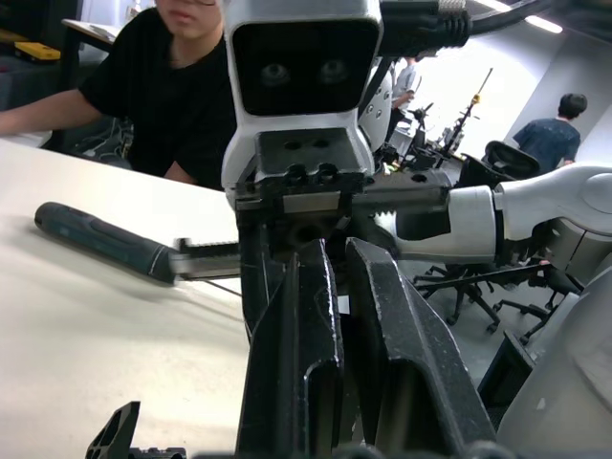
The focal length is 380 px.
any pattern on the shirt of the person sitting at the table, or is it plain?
plain, no visible pattern
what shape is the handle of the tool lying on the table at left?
It's long and roughly cylindrical with a rounded end.
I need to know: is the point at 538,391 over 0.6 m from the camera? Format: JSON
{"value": false}
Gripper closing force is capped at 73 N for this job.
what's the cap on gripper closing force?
The gripper closing force is capped at 73 N.
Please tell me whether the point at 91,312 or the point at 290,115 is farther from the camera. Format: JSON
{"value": "point at 91,312"}
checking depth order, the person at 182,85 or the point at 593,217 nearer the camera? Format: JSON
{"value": "point at 593,217"}
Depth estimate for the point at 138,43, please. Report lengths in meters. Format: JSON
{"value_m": 0.88}
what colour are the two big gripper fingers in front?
black
